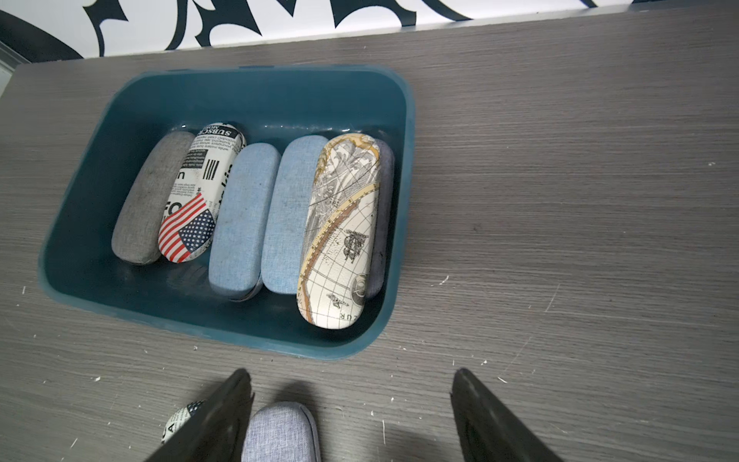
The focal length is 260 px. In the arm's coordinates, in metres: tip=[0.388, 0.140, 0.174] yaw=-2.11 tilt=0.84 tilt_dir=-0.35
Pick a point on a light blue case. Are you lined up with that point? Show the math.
Light blue case: pixel (234, 268)
Spot straight below the gripper: (392, 353)
Gap right in the image ≈ -0.144 m
Gap up in the image ≈ 0.069 m
Image right, in the arm's axes = (cos(yaw), sin(yaw)) = (cos(-2.11), sin(-2.11)) = (-0.513, -0.858)
Image up, in the arm's axes = (-sin(yaw), cos(yaw)) = (0.858, -0.513)
Move = gap right × image right + gap up × image up = -0.144 × (-0.513, -0.858) + 0.069 × (0.858, -0.513) = (0.133, 0.088) m
Target = tip + move = (0.388, 0.140) + (0.133, 0.088) = (0.521, 0.228) m
Length of the move = √(0.133² + 0.088²) = 0.159 m
Lined up (within 0.02 m)? 0.159 ≥ 0.02, so no
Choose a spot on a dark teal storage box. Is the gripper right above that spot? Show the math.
Dark teal storage box: pixel (291, 101)
Spot straight below the gripper: (392, 353)
Gap right in the image ≈ -0.101 m
Gap up in the image ≈ 0.245 m
Image right, in the arm's axes = (cos(yaw), sin(yaw)) = (cos(-2.11), sin(-2.11)) = (-0.513, -0.858)
Image up, in the arm's axes = (-sin(yaw), cos(yaw)) = (0.858, -0.513)
Move = gap right × image right + gap up × image up = -0.101 × (-0.513, -0.858) + 0.245 × (0.858, -0.513) = (0.262, -0.039) m
Target = tip + move = (0.388, 0.140) + (0.262, -0.039) = (0.650, 0.101) m
Length of the move = √(0.262² + (-0.039)²) = 0.265 m
Lined up (within 0.02 m)? 0.265 ≥ 0.02, so no
